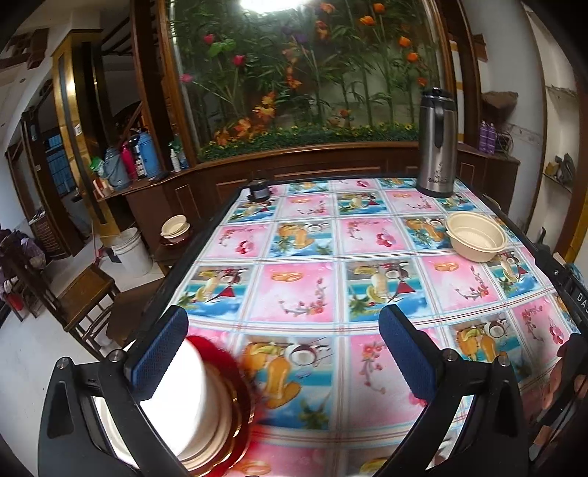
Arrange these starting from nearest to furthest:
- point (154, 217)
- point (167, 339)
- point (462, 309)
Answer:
point (167, 339)
point (462, 309)
point (154, 217)

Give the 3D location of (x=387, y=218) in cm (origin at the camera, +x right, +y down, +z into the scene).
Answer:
(24.2, -5.1, 48.3)

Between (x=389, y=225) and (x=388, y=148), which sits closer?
(x=389, y=225)

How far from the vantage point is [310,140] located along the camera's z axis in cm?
131.7

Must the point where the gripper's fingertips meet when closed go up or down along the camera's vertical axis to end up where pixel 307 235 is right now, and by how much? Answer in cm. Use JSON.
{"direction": "up", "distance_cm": 4.5}

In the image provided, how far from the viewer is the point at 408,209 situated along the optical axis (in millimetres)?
502

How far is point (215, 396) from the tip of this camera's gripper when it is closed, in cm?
13.1

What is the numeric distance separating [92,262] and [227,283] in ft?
9.609

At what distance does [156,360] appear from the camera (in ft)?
0.232

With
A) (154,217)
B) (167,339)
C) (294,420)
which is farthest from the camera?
(154,217)

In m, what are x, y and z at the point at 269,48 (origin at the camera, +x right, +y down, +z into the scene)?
(-0.078, -1.131, 0.981)

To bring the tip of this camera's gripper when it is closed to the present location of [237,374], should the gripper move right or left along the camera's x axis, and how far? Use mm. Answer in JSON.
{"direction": "left", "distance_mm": 47}

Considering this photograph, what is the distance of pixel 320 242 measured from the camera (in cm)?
44.9

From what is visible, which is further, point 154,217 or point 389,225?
point 154,217

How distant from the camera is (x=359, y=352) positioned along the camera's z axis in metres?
0.245

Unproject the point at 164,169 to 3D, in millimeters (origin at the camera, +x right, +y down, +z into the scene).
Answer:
(-858, -517, 1438)

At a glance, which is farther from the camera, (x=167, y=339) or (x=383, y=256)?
(x=383, y=256)

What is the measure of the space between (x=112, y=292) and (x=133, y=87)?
3.833 metres

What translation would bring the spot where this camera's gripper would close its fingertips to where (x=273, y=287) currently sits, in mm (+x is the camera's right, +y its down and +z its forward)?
(-15, 42, 238)

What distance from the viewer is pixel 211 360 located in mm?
224

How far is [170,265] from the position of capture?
1050mm

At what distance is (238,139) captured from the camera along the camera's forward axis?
1341 mm

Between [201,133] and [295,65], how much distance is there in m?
0.772

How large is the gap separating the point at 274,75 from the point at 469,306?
4.649ft

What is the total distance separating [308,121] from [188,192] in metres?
0.931

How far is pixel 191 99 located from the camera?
1.227 m

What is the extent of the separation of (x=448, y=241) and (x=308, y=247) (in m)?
0.299
